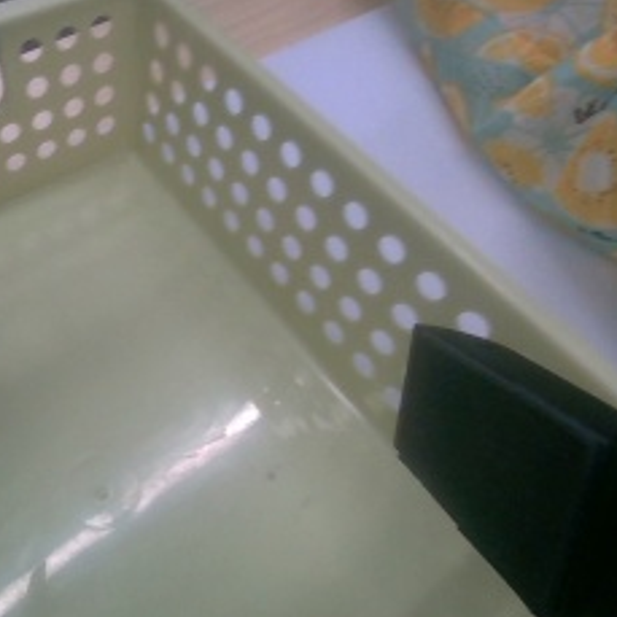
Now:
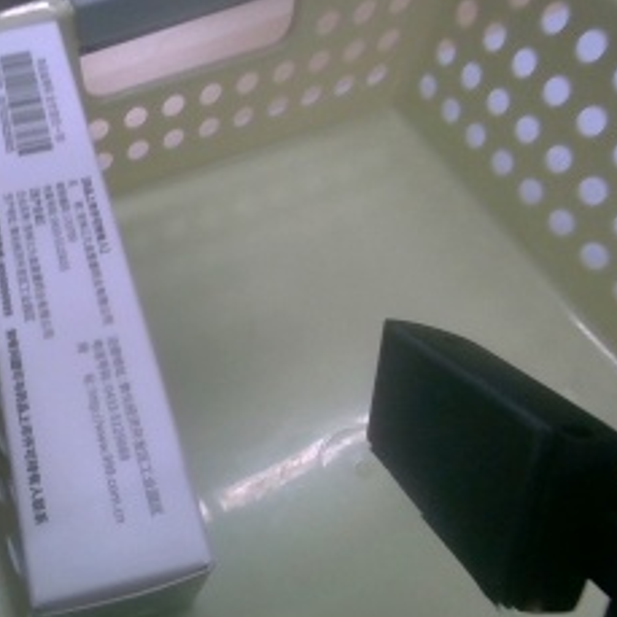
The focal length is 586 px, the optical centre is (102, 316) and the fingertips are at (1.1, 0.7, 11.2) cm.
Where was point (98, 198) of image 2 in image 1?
out of view
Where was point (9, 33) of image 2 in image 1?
out of view
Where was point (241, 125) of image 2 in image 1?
out of view
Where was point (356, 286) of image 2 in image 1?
[103, 324]
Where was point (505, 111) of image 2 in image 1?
[199, 154]
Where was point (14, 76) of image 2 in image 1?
out of view
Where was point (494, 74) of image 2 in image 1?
[186, 122]
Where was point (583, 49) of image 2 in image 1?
[230, 104]
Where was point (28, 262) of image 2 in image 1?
out of view
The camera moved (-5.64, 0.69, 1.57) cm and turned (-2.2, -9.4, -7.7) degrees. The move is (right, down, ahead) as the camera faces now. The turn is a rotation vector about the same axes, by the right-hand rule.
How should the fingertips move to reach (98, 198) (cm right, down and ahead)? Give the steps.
Match in image 1: out of view, so can't triangulate
Estimated depth ~ 12.6 cm
Right of the camera = (x - centre x) * depth / focal length = (98 - 102) * 12.6 / 586 = -0.1 cm
Down from the camera = (y - centre y) * depth / focal length = (198 - 316) * 12.6 / 586 = -2.5 cm
Offset = (right, down, depth) - fingertips = (-0.1, -2.5, 12.6) - (1.1, 0.7, 11.2) = (-1.2, -3.2, 1.4) cm
Would the fingertips close on that exact spot? no
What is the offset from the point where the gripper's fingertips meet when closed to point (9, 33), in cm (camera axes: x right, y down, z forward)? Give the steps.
Match in image 1: out of view, so can't triangulate
Estimated depth ~ 15.6 cm
Right of the camera = (x - centre x) * depth / focal length = (9 - 102) * 15.6 / 586 = -2.5 cm
Down from the camera = (y - centre y) * depth / focal length = (33 - 316) * 15.6 / 586 = -7.5 cm
Offset = (right, down, depth) - fingertips = (-2.5, -7.5, 15.6) - (1.1, 0.7, 11.2) = (-3.6, -8.2, 4.4) cm
Would the fingertips close on that exact spot? no
